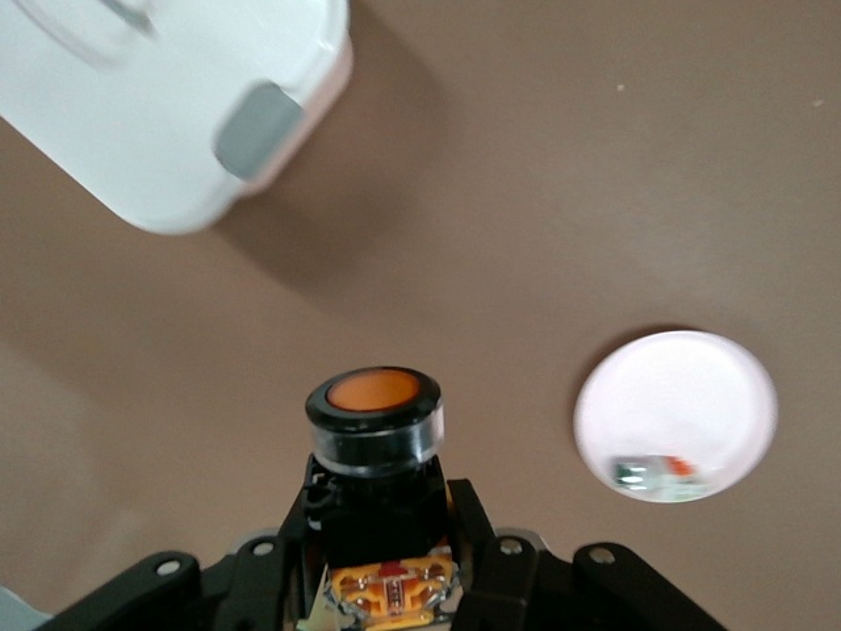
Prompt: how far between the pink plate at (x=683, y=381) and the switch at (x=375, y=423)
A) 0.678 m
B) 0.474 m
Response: B)

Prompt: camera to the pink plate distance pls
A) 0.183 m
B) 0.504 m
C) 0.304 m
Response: B)

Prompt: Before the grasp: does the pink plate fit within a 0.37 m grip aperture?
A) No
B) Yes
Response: B)

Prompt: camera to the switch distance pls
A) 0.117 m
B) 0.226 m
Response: A)

